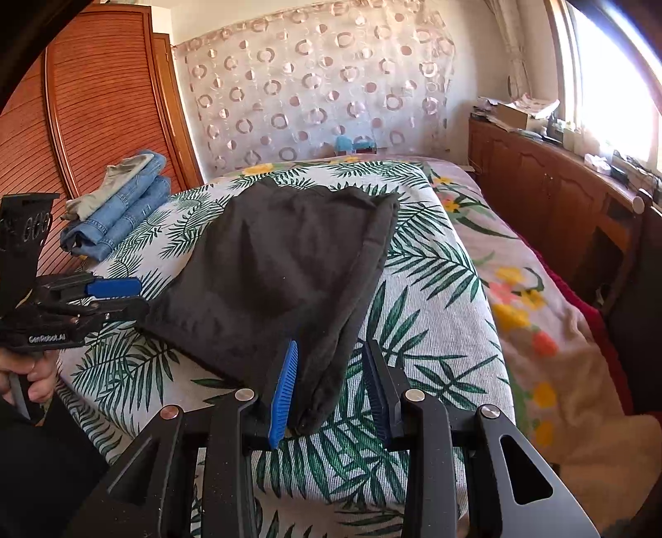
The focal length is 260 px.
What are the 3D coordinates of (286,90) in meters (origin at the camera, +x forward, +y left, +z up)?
(1.600, 0.320, 1.503)

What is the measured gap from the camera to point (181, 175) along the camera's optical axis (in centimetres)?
122.0

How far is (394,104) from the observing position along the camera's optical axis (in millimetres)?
1586

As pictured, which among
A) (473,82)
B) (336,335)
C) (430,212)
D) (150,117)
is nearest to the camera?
(336,335)

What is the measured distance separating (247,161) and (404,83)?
1448mm

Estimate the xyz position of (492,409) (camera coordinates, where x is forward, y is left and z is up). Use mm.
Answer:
(67, -55, -42)

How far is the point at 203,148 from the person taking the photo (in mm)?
1962

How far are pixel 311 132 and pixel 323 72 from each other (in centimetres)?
51.9

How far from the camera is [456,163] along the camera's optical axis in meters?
1.809

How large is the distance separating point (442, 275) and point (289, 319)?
145 millimetres

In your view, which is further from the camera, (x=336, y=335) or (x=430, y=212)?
(x=430, y=212)

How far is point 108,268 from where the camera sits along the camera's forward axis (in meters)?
0.313

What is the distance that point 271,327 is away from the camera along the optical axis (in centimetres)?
19.4

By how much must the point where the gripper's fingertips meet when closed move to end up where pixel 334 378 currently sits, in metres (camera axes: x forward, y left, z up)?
(0.035, -0.003, -0.024)

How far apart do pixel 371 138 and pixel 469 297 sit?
1984 millimetres

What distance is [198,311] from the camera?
205 millimetres

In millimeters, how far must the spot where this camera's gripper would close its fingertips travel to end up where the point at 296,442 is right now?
65

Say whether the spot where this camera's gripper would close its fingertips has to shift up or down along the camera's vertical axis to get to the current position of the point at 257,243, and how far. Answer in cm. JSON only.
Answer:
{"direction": "up", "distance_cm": 7.9}

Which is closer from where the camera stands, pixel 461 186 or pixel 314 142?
pixel 461 186

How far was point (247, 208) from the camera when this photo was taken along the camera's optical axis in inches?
11.98

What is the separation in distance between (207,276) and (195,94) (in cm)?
236.5

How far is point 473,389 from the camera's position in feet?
0.485

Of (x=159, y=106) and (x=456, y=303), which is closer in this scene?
(x=456, y=303)

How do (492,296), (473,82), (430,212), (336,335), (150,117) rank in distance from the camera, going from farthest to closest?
(473,82) > (150,117) > (492,296) > (430,212) > (336,335)

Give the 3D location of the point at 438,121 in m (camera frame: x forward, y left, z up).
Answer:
(1.606, -0.860, 1.259)

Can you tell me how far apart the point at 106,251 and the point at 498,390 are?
1.878ft

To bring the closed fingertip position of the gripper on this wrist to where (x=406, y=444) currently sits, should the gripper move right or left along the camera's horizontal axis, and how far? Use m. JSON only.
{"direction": "right", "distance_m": 0.023}
